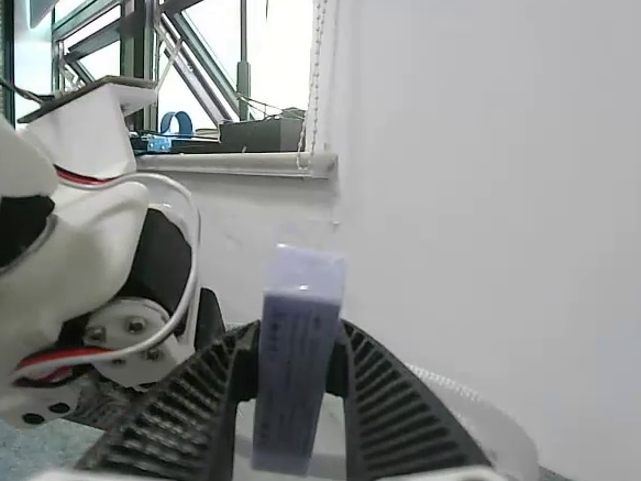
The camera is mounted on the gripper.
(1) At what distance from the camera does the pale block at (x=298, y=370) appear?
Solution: 11.9 cm
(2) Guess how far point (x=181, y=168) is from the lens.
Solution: 85.4 cm
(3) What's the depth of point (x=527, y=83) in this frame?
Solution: 41.4 cm
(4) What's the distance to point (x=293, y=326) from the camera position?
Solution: 11.3 cm
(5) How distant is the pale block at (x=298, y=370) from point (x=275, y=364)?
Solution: 0.6 cm
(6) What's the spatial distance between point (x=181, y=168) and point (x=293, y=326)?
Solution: 78.9 cm
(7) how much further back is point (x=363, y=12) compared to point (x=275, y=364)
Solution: 42.3 cm
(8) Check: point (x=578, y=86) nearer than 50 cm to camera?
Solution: yes
